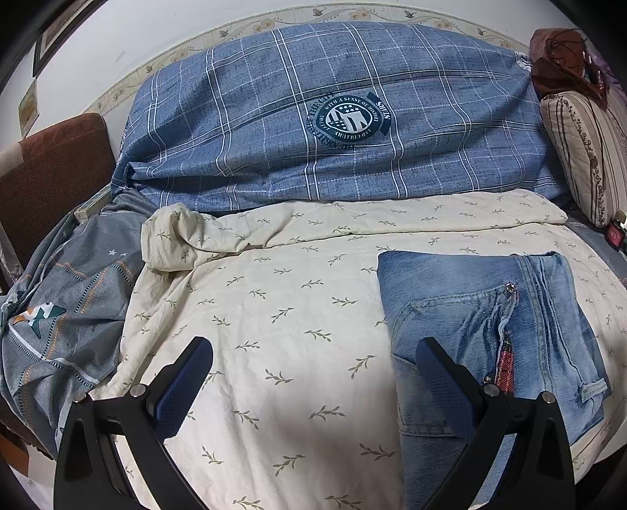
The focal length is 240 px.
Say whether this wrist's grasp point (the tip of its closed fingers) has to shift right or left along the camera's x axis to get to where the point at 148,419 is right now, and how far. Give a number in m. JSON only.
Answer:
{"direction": "left", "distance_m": 0.051}

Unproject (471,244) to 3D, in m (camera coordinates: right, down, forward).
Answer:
(0.224, -0.035, 0.286)

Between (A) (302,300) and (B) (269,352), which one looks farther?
(A) (302,300)

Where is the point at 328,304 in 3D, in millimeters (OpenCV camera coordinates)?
(17, 38, 255)

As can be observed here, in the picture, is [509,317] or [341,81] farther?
[341,81]

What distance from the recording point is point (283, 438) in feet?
0.509

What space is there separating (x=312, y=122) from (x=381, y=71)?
19.0 centimetres

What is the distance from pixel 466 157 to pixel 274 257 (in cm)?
42.2

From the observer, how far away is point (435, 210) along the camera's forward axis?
362 mm

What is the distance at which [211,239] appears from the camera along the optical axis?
0.373 meters

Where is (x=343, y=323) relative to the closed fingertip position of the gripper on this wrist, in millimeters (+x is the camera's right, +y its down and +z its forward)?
(30, 18, 100)

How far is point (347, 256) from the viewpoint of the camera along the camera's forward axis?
317mm

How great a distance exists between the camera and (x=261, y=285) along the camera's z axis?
0.306 meters

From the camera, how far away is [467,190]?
37.8 centimetres

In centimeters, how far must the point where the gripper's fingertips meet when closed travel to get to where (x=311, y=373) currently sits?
8.5

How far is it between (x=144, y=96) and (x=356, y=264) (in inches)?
25.20

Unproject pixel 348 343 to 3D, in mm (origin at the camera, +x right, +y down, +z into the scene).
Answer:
(33, 67, 212)

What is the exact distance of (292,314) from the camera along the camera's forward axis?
0.838 feet

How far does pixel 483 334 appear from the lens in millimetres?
137

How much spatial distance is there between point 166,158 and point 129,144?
11.0 cm

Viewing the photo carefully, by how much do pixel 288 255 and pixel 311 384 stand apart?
0.669ft

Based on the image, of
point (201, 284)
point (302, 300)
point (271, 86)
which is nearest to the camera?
point (302, 300)

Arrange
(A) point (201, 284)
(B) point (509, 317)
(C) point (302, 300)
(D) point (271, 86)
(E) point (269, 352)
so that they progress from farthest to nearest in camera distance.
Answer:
(D) point (271, 86), (A) point (201, 284), (C) point (302, 300), (E) point (269, 352), (B) point (509, 317)

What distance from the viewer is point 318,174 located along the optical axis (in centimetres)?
40.4

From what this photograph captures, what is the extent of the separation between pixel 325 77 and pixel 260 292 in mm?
418

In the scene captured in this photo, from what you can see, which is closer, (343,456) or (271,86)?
(343,456)

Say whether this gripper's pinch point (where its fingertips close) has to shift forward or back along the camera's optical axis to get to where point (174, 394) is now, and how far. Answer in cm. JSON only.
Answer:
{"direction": "back", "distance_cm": 6.3}
